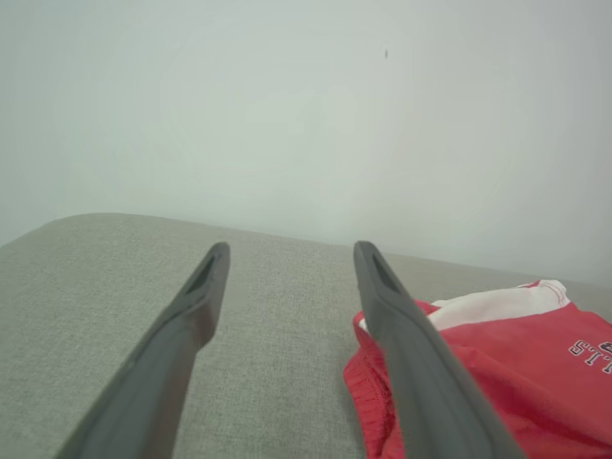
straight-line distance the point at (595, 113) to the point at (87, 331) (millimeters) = 729
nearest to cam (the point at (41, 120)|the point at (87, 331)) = point at (87, 331)
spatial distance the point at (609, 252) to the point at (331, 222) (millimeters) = 532
